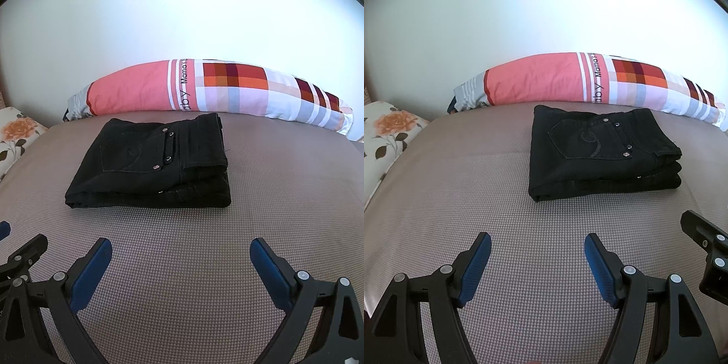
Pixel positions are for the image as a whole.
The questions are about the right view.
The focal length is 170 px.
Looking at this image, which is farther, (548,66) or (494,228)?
(548,66)

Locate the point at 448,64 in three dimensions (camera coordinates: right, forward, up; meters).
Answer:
(-0.349, 0.445, 0.440)

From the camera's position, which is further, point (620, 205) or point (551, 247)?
point (620, 205)

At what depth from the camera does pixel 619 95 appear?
0.410m

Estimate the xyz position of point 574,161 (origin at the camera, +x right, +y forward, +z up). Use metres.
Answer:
(0.041, 0.239, 0.030)

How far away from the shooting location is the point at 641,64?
36.0 centimetres

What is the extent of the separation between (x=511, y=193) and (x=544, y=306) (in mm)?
159

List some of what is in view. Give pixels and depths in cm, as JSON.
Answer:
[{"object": "black pants", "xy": [600, 151], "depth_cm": 25.3}, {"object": "bed", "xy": [480, 196], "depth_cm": 24.7}, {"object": "striped bolster", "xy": [564, 78], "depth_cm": 41.2}]

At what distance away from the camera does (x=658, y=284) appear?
62 mm

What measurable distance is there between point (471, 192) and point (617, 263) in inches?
9.28

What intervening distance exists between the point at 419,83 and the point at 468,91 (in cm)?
28.7

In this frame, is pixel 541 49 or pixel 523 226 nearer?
pixel 523 226

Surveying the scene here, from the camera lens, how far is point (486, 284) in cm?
15.8

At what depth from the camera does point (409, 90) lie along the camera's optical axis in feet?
1.639

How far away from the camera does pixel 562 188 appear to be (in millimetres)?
214

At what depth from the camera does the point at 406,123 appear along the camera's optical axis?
42.8 centimetres

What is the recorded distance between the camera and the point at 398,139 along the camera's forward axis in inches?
14.78

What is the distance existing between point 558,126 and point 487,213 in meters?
0.189
